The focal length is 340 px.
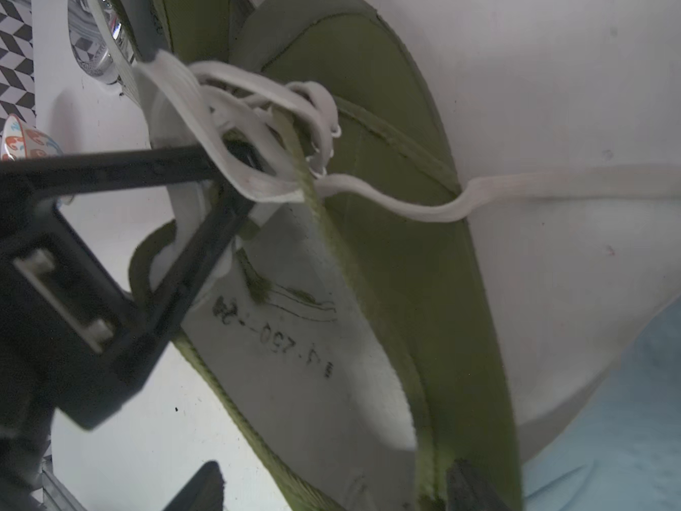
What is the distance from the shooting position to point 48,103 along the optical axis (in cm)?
46.7

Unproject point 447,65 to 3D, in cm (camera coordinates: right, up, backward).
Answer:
(4.6, 7.7, -16.2)

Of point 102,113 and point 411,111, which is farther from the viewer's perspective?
point 102,113

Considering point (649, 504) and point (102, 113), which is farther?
point (102, 113)

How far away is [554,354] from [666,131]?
3.07 inches

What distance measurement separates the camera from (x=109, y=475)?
370 mm

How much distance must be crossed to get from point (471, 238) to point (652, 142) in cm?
6.1

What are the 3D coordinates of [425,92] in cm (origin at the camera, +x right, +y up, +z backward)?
(3.5, 6.3, -15.2)

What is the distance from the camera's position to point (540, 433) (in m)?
0.141

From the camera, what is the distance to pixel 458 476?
0.277 ft

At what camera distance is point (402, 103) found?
0.464 feet

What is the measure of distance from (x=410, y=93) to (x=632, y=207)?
86 millimetres

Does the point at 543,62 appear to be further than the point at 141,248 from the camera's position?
Yes

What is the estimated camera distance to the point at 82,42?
35.4 cm

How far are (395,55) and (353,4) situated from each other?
0.113 feet

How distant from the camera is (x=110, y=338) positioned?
0.293 ft

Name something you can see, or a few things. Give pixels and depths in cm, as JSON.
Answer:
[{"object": "pale blue insole", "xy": [675, 411], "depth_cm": 12.0}]

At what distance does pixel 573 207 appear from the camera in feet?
0.450
